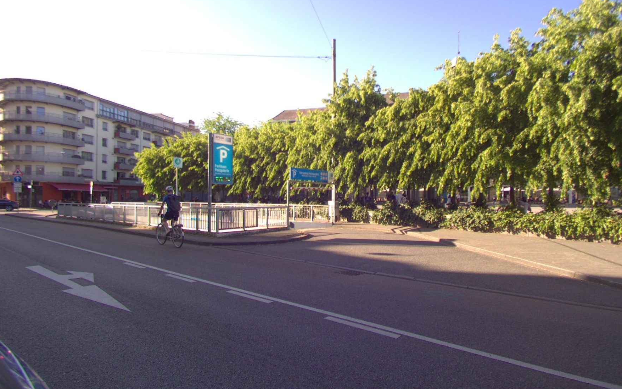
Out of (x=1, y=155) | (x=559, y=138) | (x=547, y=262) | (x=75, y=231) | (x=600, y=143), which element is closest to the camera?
(x=547, y=262)

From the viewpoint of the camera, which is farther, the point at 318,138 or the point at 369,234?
the point at 318,138

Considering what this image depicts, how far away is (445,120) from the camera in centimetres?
1517

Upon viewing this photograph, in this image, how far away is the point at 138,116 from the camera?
68934 mm

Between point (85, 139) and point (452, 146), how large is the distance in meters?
61.4

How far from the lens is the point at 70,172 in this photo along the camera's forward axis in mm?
55003

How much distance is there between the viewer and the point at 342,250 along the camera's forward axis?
1082cm

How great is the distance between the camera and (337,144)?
19.8 metres

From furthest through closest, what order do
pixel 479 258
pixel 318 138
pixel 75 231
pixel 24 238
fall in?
1. pixel 318 138
2. pixel 75 231
3. pixel 24 238
4. pixel 479 258

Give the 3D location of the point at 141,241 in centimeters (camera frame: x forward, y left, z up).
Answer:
(1300, 629, -171)

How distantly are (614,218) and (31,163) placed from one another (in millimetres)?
63716

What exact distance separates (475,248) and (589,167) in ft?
14.4

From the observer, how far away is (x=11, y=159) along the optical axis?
160 ft

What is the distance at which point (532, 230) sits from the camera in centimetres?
1318

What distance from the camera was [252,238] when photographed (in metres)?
13.1

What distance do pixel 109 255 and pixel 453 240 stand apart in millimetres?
10476

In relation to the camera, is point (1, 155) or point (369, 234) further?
point (1, 155)

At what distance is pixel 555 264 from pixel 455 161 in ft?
24.4

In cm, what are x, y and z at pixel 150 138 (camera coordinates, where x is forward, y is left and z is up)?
(7260, 3338, 1139)

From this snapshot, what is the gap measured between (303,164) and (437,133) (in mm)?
9843

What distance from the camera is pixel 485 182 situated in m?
14.3

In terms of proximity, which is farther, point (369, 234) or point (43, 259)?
point (369, 234)

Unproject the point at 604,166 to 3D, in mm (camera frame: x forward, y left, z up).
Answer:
(10894, -8819, 807)
